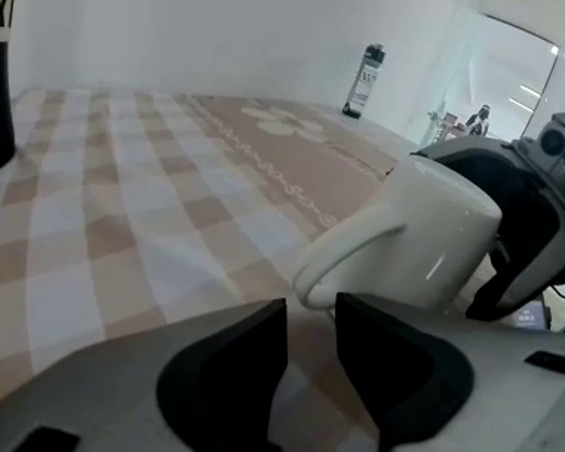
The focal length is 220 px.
Q: In this picture, how far from the camera is the point at (119, 214)?
1. 0.272 metres 2. 0.145 metres
A: 2.
Q: In this picture, how far from the camera is the point at (233, 184)?
1. 0.773 metres 2. 0.210 metres 3. 0.500 metres 4. 0.324 metres
A: 2.
Q: In this picture, how far from the camera is the point at (343, 18)?
1. 1.141 metres 2. 1.765 metres 3. 0.477 metres 4. 0.737 metres
A: 3.
Q: In this picture, how far from the camera is the point at (395, 88)?
1. 0.949 metres 2. 1.492 metres
A: 1.
Q: In this picture, how far from the camera is the point at (279, 295)?
1. 0.456 metres 2. 0.136 metres 3. 0.250 metres
A: 2.
Q: In this picture, how far from the camera is the point at (384, 18)?
1. 0.947 metres 2. 0.559 metres
A: 2.
